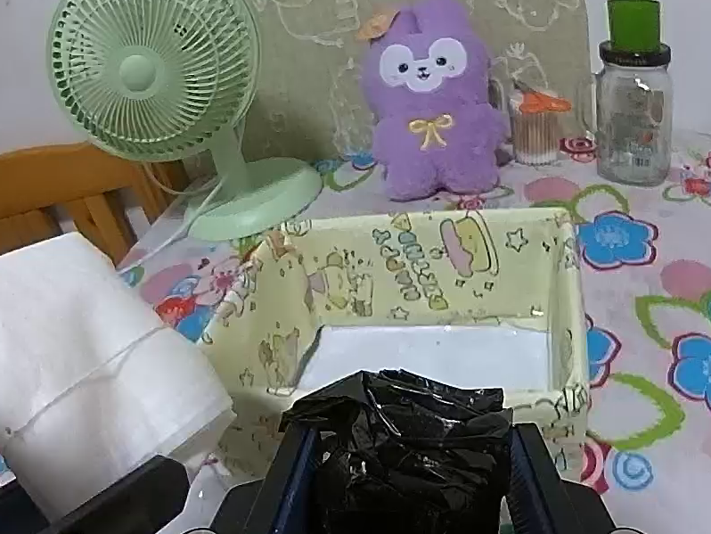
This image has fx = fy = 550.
(1) Should the camera pan left to bring the green lid to the centre of the shot?
Solution: no
(2) If the green lid and the purple plush were both pushed rightward across the camera's view, which of the green lid or the purple plush would be in the lead?
Solution: the green lid
(3) Compared with panning left, does panning the camera right carry less or more chance of the yellow cartoon-print box @ <506, 266> blocking the middle of the view?
Solution: more
